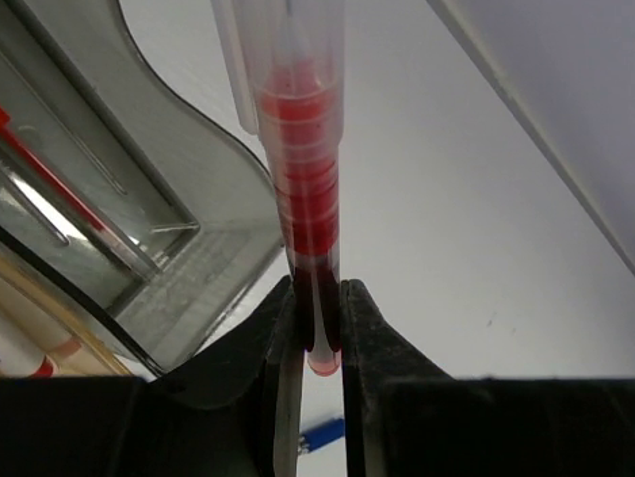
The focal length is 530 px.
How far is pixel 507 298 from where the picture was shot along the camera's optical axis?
1.495 ft

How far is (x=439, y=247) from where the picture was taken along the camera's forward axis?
0.39m

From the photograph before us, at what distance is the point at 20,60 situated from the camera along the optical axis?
198 millimetres

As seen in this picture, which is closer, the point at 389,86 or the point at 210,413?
the point at 210,413

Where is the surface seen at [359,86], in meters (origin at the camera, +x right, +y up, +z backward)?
(0.027, 0.096, -0.332)

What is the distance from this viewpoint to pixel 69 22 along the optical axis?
193 millimetres

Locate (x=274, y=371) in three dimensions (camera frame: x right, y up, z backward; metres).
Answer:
(-0.007, -0.022, -0.087)

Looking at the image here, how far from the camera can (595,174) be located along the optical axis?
0.62 metres

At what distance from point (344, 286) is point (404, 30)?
28.8 cm

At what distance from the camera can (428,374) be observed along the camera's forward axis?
8.0cm

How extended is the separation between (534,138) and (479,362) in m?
0.24

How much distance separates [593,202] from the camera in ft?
2.17

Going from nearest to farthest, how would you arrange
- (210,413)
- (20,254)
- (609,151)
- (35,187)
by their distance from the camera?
(210,413) < (20,254) < (35,187) < (609,151)

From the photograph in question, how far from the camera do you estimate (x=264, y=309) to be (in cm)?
11.7

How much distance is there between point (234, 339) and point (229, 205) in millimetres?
123

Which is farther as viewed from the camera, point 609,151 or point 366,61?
point 609,151

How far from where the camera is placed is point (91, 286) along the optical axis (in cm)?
21.7

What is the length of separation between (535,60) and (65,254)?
1.466 ft

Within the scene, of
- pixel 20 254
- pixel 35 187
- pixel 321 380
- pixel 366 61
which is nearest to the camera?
pixel 20 254

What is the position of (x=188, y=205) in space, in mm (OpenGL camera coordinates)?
(-58, 15, -241)

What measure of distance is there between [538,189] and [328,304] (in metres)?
0.44

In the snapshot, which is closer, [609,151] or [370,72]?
[370,72]

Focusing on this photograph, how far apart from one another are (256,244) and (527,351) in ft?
1.20
